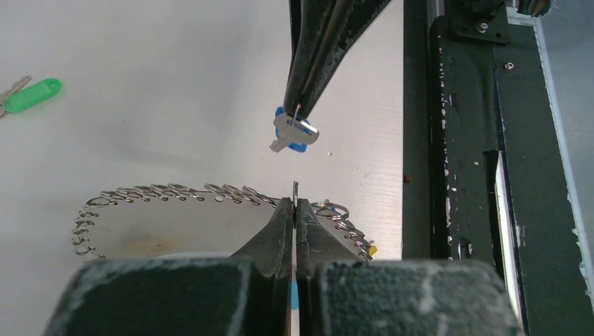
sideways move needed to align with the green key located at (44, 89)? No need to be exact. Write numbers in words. left two hundred thirty millimetres
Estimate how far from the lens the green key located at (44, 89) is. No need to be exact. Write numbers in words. two hundred seventy-three millimetres
